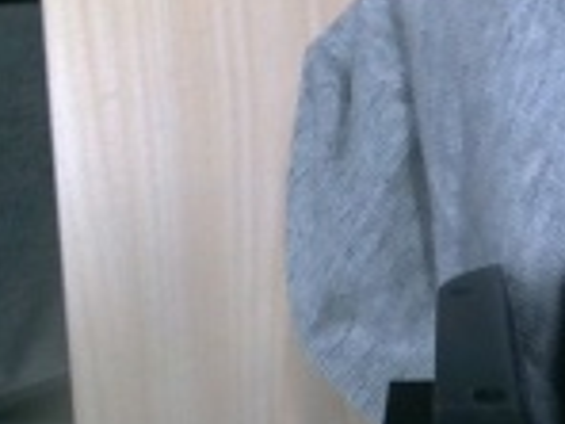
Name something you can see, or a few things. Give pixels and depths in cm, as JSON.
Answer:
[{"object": "grey sock", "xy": [513, 131], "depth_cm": 11.8}]

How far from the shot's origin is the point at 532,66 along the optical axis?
12.2 cm

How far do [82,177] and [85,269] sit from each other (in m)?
0.028

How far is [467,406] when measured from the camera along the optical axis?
7.4 centimetres

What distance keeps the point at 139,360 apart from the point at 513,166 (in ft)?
0.550

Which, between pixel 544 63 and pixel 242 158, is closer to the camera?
pixel 544 63

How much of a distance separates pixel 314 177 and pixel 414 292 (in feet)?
0.087

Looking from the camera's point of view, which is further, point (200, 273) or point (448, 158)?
point (200, 273)

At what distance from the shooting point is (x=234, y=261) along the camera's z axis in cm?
25.5

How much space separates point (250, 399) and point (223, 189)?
0.063 metres

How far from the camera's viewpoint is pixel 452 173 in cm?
12.9

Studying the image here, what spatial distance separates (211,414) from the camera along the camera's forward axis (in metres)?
0.250

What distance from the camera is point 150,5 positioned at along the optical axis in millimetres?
274

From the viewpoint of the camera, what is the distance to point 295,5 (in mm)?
262

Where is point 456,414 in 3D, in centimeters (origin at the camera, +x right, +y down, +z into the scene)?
(1.6, 1.9, 7.4)

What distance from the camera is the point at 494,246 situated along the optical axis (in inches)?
4.59

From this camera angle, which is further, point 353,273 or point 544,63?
point 353,273

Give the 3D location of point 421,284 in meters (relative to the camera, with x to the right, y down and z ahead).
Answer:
(0.024, 0.012, 0.141)
